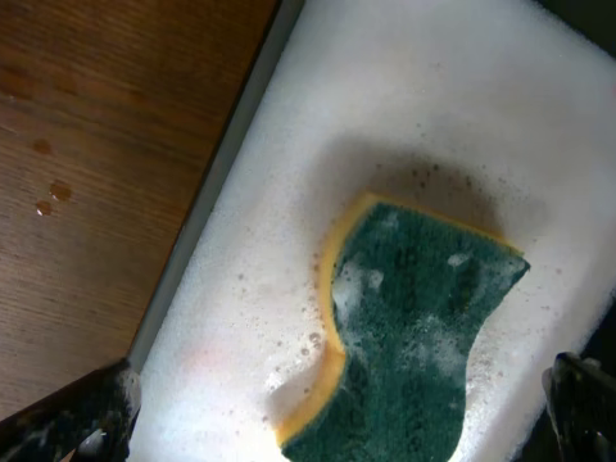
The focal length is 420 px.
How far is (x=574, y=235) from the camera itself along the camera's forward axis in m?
0.172

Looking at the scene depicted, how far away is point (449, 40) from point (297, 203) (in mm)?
82

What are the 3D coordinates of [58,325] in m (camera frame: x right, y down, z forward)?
(-0.100, 0.038, 0.177)

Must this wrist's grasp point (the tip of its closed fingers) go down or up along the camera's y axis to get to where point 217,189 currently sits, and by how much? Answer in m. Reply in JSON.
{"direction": "up", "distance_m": 0.049}

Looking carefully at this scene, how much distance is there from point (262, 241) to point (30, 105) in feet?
0.310

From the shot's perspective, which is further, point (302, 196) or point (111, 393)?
point (302, 196)

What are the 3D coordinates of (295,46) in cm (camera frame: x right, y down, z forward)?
(-0.4, -6.5, 14.7)

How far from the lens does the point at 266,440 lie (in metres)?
0.187

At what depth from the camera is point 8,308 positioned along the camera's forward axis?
0.571ft

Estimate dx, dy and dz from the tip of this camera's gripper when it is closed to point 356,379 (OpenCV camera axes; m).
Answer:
(0.011, 0.024, 0.068)

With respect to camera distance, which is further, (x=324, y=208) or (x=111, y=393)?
(x=324, y=208)

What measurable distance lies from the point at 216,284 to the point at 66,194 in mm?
65

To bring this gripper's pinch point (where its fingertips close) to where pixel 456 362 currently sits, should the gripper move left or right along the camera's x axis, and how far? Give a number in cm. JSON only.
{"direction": "right", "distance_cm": 5.2}

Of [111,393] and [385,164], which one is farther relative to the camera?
[385,164]

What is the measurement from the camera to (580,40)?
0.495ft

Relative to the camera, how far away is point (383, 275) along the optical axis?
0.149m

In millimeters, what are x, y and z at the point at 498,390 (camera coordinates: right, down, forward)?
(91, 77, 191)

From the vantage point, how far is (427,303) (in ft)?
0.508

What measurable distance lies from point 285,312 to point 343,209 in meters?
0.048

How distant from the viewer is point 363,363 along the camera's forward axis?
0.524ft

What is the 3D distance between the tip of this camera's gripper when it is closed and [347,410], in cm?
8.2

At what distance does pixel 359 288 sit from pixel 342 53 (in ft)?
0.276

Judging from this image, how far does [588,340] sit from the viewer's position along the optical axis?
0.623ft

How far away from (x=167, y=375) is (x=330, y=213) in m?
0.093

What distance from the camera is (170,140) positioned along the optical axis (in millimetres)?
162

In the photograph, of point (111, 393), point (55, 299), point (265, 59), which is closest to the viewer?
point (111, 393)

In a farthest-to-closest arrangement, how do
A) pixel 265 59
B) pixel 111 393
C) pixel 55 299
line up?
pixel 55 299
pixel 265 59
pixel 111 393
